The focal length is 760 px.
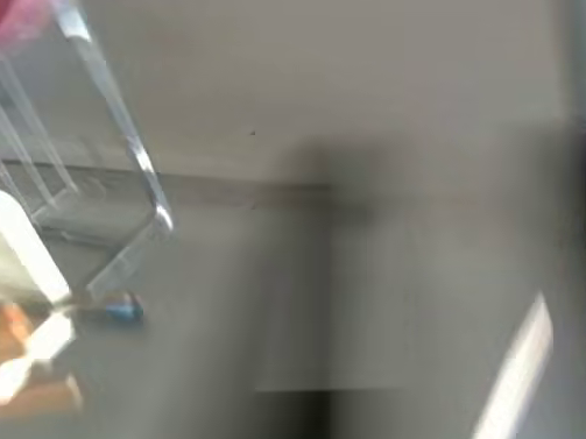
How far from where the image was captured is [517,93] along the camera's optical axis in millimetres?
374

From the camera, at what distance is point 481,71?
14.86 inches

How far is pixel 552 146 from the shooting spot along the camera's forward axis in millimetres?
381

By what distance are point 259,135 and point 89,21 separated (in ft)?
0.449

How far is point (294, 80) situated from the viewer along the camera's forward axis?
45.3 centimetres

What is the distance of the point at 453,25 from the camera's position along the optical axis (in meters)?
0.370

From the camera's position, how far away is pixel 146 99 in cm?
54.1

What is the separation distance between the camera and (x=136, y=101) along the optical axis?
1.792 ft

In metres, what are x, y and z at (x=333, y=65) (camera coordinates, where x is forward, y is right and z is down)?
(0.429, 0.023, -0.088)

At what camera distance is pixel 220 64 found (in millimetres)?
478

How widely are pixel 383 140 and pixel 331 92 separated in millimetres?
42

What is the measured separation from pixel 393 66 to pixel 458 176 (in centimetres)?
7.6

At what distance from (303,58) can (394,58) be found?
6.0cm

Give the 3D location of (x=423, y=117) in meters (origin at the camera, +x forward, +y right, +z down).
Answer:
(0.418, 0.073, -0.058)

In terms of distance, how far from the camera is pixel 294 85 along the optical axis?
0.456 meters

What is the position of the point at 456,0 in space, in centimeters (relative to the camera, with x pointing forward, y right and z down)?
(36.0, 7.9, -10.7)
